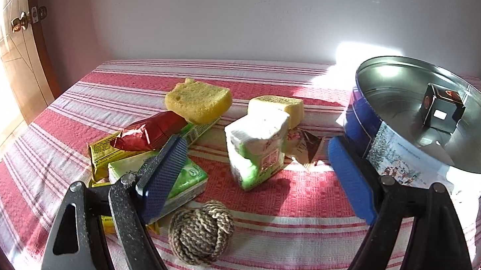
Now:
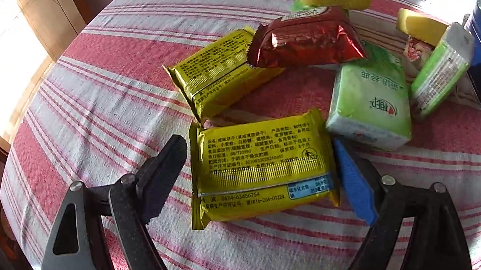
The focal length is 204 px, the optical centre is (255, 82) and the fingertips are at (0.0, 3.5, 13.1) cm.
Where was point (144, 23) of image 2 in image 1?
[87, 112]
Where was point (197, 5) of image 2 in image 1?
[121, 102]
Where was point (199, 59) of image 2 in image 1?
[103, 142]
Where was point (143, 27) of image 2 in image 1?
[86, 115]
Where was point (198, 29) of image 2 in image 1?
[116, 122]
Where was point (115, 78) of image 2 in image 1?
[64, 147]
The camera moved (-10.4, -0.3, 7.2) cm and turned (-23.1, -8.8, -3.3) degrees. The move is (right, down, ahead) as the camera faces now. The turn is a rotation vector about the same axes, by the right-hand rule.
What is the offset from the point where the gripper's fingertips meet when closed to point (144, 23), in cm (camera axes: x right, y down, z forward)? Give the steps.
Match in image 1: (87, 112)
Lens distortion: too large to triangulate
Depth by eye ≈ 21.3 cm
Right of the camera ≈ -13.5 cm
Down from the camera ≈ -7.0 cm
Offset = (right, down, depth) − fingertips = (-13.5, -7.0, 21.3) − (0.0, 3.5, 13.1) = (-13.5, -10.5, 8.2) cm
Between the fingers? no
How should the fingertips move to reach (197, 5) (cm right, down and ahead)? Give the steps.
Match in image 1: (121, 102)
Lens distortion: too large to triangulate
Depth by eye ≈ 22.5 cm
Right of the camera ≈ -7.0 cm
Down from the camera ≈ -9.2 cm
Offset = (right, down, depth) − fingertips = (-7.0, -9.2, 22.5) − (0.0, 3.5, 13.1) = (-7.0, -12.7, 9.4) cm
Between the fingers? no
